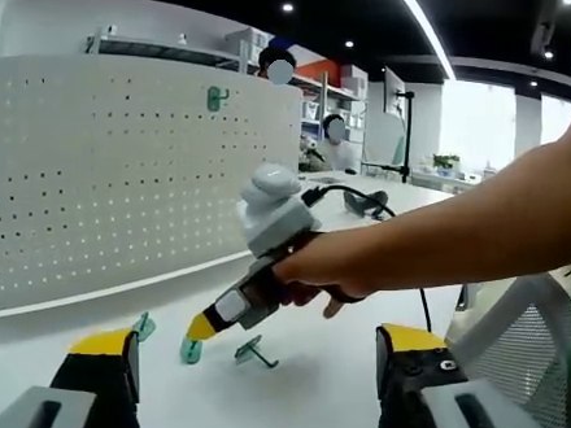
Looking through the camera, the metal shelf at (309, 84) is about 361.7 cm away.
